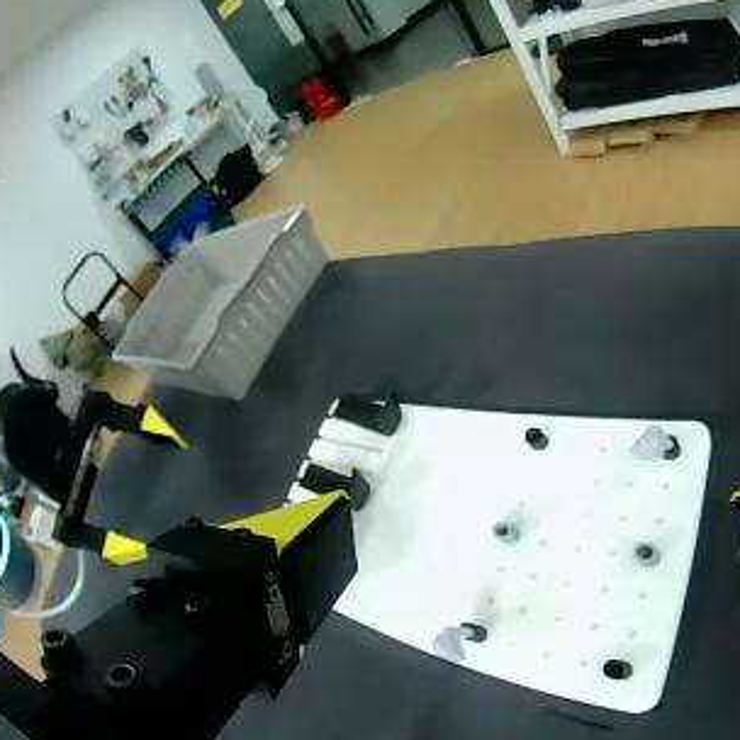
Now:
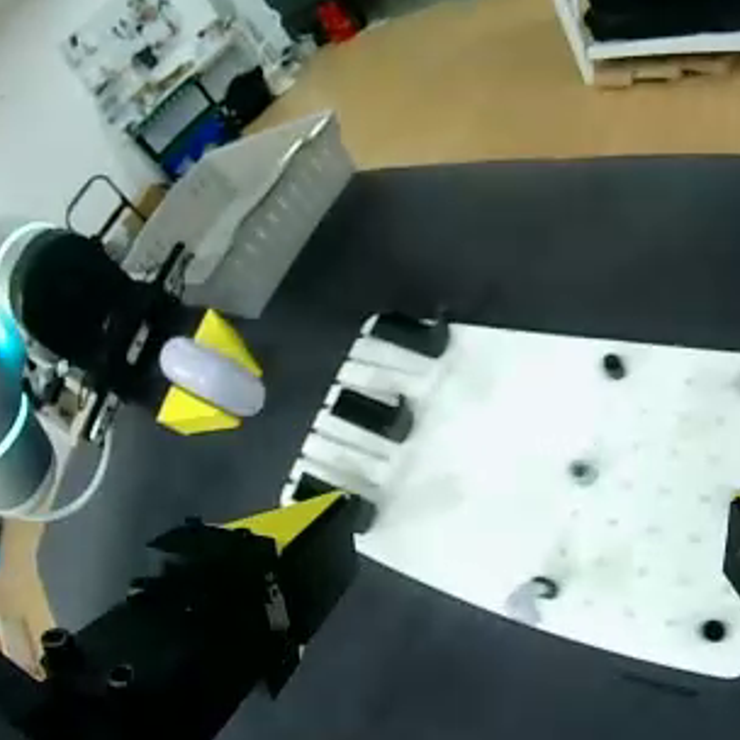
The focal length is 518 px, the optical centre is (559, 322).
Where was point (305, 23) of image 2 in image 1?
[291, 100]
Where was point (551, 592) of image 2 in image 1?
[479, 636]
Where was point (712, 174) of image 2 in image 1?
[635, 250]
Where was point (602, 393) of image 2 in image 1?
[526, 462]
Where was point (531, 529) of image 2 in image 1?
[463, 581]
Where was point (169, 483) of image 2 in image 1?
hidden
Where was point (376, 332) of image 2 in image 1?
[338, 413]
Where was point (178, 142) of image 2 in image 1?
[171, 220]
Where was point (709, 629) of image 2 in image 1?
[617, 668]
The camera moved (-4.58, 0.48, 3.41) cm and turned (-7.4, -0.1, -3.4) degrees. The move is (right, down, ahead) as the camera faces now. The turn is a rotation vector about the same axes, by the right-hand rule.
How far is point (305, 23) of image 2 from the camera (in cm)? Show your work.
Same point in image 1: (291, 100)
Lens distortion: too large to triangulate
Estimated depth ≈ 384.5 cm
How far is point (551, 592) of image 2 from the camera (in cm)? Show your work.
Same point in image 1: (479, 636)
Lens distortion: too large to triangulate
Estimated depth ≈ 21.4 cm
